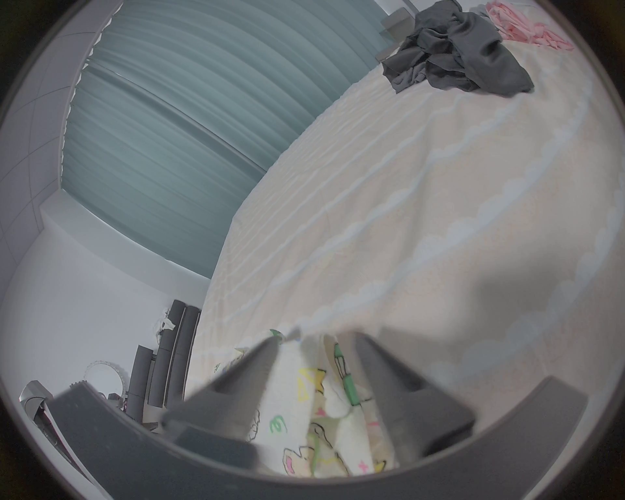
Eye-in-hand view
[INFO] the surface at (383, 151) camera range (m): 0.21
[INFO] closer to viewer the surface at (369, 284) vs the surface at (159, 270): surface at (369, 284)
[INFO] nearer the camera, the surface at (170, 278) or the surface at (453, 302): surface at (453, 302)
